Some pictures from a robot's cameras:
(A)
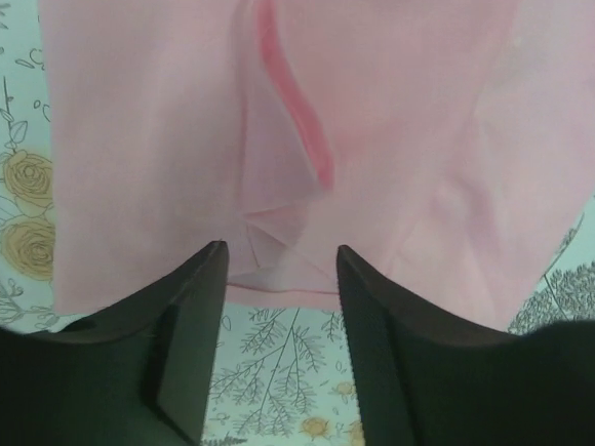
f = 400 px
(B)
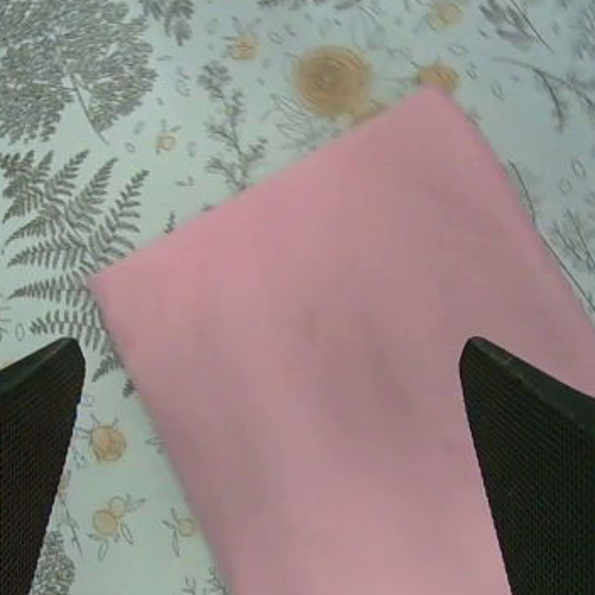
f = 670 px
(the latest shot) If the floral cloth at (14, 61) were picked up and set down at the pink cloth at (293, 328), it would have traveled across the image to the right.
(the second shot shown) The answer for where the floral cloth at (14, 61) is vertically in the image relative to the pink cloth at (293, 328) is up.
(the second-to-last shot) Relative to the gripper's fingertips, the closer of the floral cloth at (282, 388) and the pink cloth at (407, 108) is the pink cloth.
